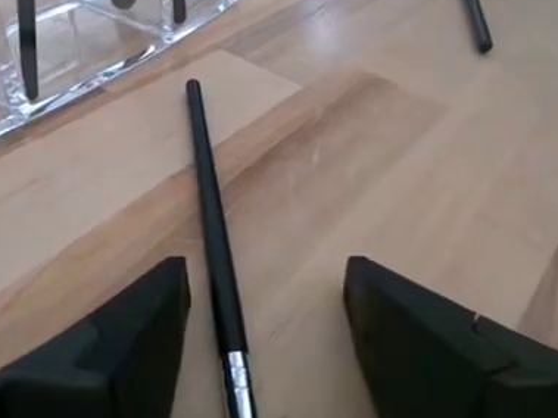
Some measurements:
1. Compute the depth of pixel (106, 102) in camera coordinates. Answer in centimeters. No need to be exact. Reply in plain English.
Pixel (106, 102) sits 15 cm from the camera.
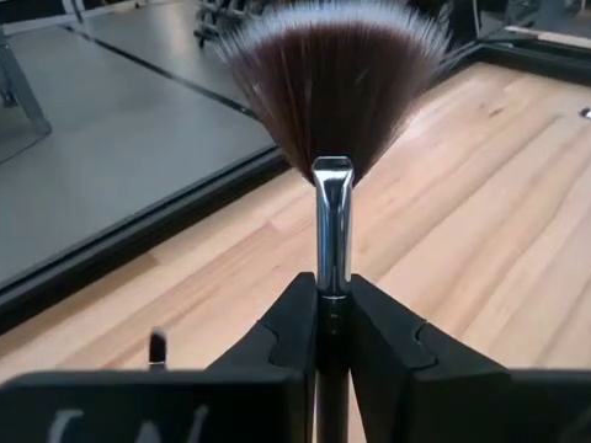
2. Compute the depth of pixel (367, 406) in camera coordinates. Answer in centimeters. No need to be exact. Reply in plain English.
Pixel (367, 406) sits 8 cm from the camera.
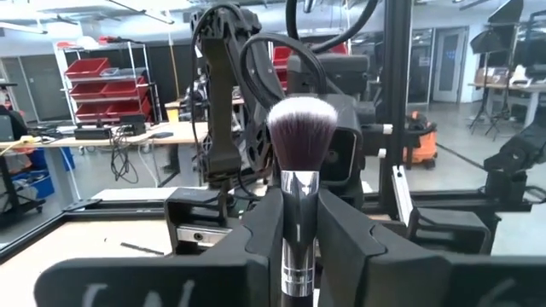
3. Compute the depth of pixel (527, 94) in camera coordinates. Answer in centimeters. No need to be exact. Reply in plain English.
Pixel (527, 94) sits 352 cm from the camera.
